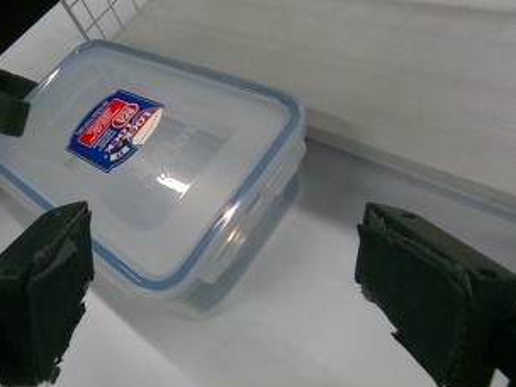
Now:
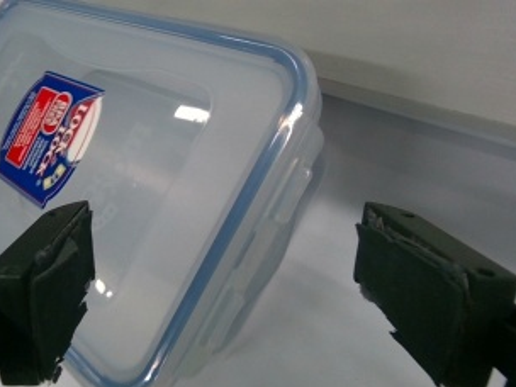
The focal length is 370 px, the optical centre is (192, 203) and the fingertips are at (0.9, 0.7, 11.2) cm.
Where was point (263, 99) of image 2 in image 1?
[269, 123]
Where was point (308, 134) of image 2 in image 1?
[297, 144]
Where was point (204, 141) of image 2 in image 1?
[226, 145]
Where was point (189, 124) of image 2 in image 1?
[216, 134]
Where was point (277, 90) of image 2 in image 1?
[279, 119]
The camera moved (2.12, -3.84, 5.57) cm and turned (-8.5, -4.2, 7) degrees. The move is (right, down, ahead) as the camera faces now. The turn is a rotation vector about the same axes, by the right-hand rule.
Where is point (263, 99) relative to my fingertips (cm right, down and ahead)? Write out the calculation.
Match in image 1: (269, 123)
Lens distortion: small
Without the rotation = (269, 123) rotated by (8.5, 4.2, -7) degrees = (288, 50)
Disparity in y = 50 − 99 = -49 px
Pixels from centre = 50 − 203 = -153 px
Depth = (focal length × move down − pixels from centre × move ahead) ÷ disparity = (370 × (-3.84) − (-153) × 5.57) ÷ (-49) = (-1420.8 − (-852.21)) ÷ (-49) = -568.59 ÷ (-49) = 11.6 cm
Right of the camera = (x − centre x) × depth ÷ focal length = (263 − 192) × 11.6 ÷ 370 = 2.2 cm
Down from the camera = (y − centre y) × depth ÷ focal length = (99 − 203) × 11.6 ÷ 370 = -3.3 cm
Offset = (right, down, depth) − fingertips = (2.2, -3.3, 11.6) − (0.9, 0.7, 11.2) = (1.3, -4.0, 0.4) cm
Between the fingers? no
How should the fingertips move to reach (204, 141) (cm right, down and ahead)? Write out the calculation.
Match in image 1: (226, 145)
Lens distortion: small
Without the rotation = (226, 145) rotated by (8.5, 4.2, -7) degrees = (244, 81)
Disparity in y = 81 − 141 = -60 px
Pixels from centre = 81 − 203 = -122 px
Depth = (focal length × move down − pixels from centre × move ahead) ÷ disparity = (370 × (-3.84) − (-122) × 5.57) ÷ (-60) = (-1420.8 − (-679.54)) ÷ (-60) = -741.26 ÷ (-60) = 12.4 cm
Right of the camera = (x − centre x) × depth ÷ focal length = (204 − 192) × 12.4 ÷ 370 = 0.4 cm
Down from the camera = (y − centre y) × depth ÷ focal length = (141 − 203) × 12.4 ÷ 370 = -2.1 cm
Offset = (right, down, depth) − fingertips = (0.4, -2.1, 12.4) − (0.9, 0.7, 11.2) = (-0.5, -2.8, 1.2) cm
Between the fingers? no
